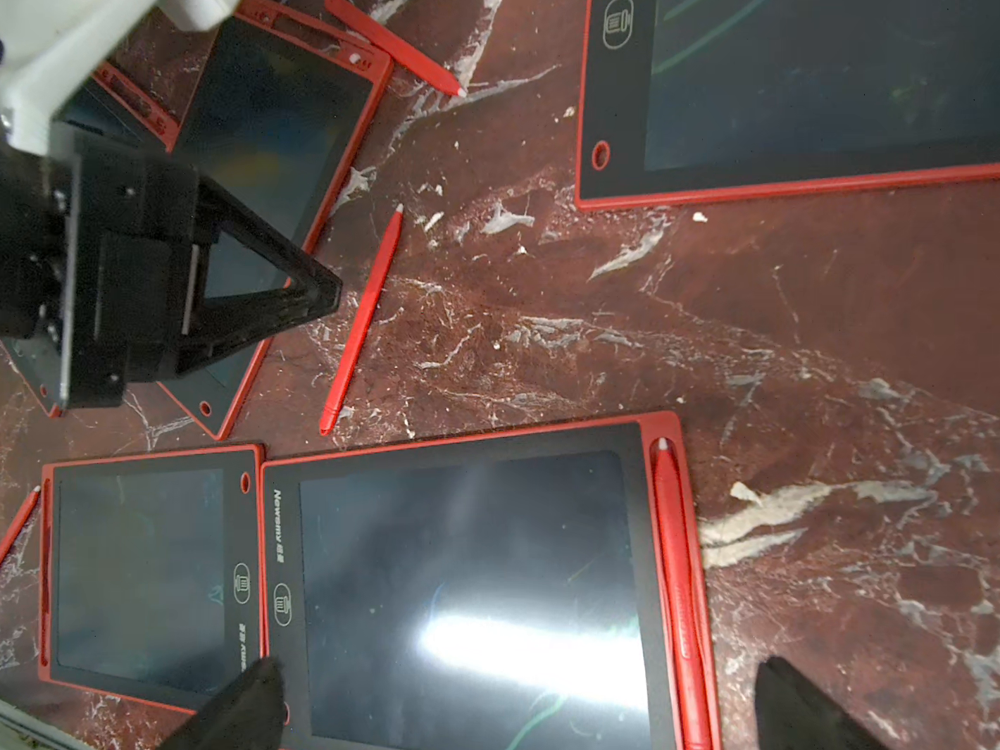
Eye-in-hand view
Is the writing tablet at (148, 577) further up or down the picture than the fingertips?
Up
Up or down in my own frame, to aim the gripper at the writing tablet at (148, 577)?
Down
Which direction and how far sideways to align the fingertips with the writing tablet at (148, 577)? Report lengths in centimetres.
Left 23.3 cm
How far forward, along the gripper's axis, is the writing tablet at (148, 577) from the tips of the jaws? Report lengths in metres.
Approximately 0.160 m
